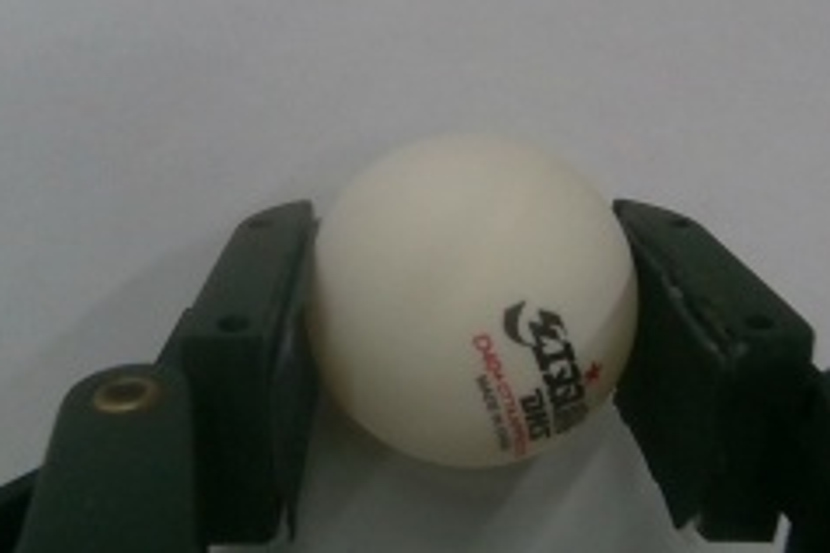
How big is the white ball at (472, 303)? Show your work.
Actual size ≈ 3.5 cm
Opposite edges: (472, 138), (472, 467)
Size in pixels = 467 − 138 = 329 px
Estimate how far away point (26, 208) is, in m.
0.115
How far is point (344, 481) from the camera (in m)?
0.102
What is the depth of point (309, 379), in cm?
8.8
